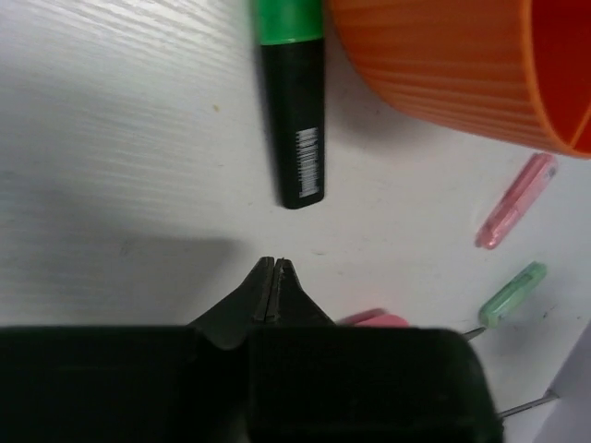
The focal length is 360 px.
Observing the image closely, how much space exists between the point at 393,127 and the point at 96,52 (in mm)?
146

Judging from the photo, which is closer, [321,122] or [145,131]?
[145,131]

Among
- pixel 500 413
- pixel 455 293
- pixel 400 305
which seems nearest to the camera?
pixel 400 305

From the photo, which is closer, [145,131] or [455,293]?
[145,131]

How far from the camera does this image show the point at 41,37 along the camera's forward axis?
114 millimetres

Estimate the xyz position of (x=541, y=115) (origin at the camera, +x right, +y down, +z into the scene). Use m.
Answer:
(0.068, -0.029, 0.096)

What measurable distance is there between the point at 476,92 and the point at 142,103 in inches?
4.48

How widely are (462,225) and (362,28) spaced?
0.629 feet

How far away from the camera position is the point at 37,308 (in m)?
0.145

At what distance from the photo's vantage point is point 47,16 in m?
0.112

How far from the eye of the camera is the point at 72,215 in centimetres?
13.8

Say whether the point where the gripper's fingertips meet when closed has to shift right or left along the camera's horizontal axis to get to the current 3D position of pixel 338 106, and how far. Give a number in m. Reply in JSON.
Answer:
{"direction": "right", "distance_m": 0.030}

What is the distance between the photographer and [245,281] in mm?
113

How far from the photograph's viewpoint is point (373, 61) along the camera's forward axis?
5.18 inches

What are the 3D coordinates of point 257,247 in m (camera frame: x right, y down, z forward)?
(-0.016, 0.012, 0.186)

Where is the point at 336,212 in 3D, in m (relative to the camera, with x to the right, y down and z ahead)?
(0.027, -0.007, 0.203)

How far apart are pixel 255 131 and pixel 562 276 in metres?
0.420

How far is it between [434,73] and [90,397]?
11.9 cm

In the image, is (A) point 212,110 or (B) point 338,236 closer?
(A) point 212,110

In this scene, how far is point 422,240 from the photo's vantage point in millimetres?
252

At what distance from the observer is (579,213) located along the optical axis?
0.363m

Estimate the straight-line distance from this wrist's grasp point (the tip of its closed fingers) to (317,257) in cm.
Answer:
6.4

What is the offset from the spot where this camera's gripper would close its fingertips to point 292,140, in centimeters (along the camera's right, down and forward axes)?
(0.7, -5.3, 0.8)

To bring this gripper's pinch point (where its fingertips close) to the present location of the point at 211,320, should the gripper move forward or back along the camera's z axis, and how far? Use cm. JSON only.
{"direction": "back", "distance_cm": 6.6}

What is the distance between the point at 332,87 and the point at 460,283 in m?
0.212

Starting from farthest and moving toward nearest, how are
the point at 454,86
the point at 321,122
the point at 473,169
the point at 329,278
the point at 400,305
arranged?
the point at 400,305 → the point at 473,169 → the point at 329,278 → the point at 321,122 → the point at 454,86

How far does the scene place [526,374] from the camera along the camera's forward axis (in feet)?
1.566
